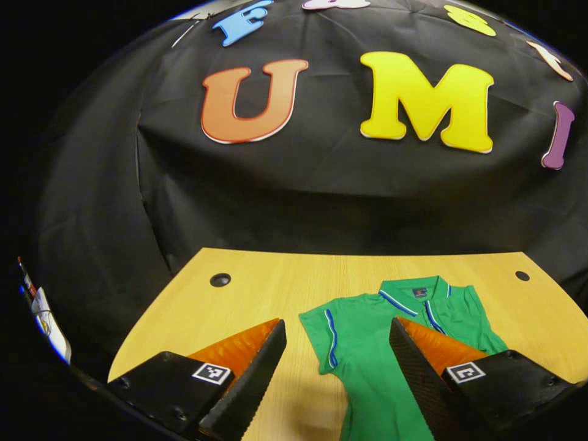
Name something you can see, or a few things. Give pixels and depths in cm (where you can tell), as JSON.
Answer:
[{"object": "green polo shirt", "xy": [368, 348], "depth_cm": 21.8}, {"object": "wooden table", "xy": [259, 294]}]

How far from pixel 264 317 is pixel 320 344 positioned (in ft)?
0.353

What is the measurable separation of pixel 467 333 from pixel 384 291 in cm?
19.6

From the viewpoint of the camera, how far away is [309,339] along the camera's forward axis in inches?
10.05

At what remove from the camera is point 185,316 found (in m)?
0.290

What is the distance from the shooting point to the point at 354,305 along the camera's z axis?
1.010ft

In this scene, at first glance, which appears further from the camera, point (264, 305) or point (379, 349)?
point (264, 305)

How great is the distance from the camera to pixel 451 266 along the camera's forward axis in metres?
0.386

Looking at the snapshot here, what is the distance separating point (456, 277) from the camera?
33.7 cm

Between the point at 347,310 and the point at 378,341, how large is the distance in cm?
8.7

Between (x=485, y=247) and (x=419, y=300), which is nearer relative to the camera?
(x=419, y=300)

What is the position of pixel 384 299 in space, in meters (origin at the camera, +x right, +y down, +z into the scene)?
(0.162, 0.169, 0.310)

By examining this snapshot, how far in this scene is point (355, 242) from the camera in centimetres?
50.2

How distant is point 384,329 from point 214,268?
1.276 ft

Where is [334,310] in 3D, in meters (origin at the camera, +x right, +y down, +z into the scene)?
(0.065, 0.181, 0.306)

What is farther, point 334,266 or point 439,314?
point 334,266

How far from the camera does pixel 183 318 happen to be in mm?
285

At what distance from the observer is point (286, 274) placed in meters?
0.409
